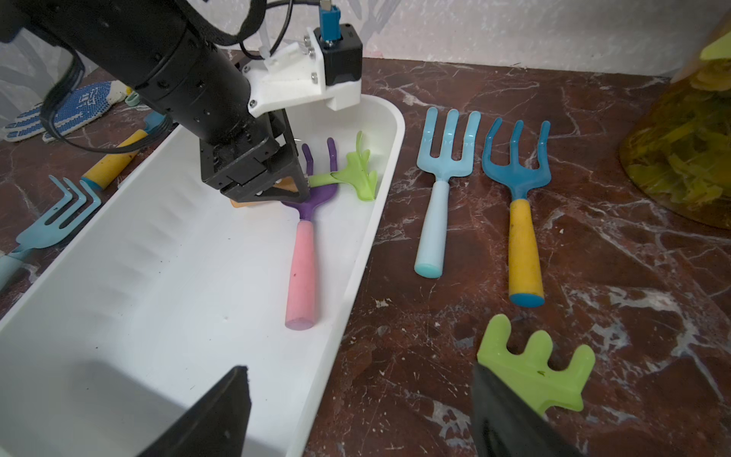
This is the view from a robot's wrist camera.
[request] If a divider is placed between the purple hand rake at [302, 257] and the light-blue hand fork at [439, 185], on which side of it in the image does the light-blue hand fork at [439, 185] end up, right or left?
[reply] right
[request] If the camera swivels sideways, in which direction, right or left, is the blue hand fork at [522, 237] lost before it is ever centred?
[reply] left
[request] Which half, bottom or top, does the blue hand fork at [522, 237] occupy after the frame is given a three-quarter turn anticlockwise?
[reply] bottom
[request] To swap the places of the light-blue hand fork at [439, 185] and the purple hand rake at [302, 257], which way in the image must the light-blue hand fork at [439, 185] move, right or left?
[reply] left
